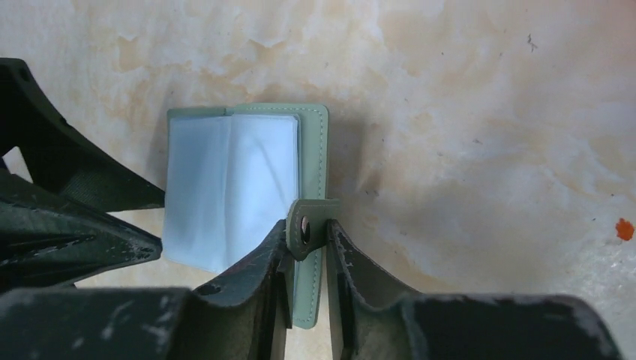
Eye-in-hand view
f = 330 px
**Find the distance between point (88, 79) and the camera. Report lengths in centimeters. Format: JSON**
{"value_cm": 29.9}

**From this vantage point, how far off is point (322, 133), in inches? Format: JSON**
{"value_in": 5.9}

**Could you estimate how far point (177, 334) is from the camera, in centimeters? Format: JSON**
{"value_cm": 3.1}

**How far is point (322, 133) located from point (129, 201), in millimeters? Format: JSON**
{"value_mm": 157}

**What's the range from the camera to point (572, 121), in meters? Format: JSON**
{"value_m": 0.115}

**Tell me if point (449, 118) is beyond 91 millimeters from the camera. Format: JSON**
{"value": true}

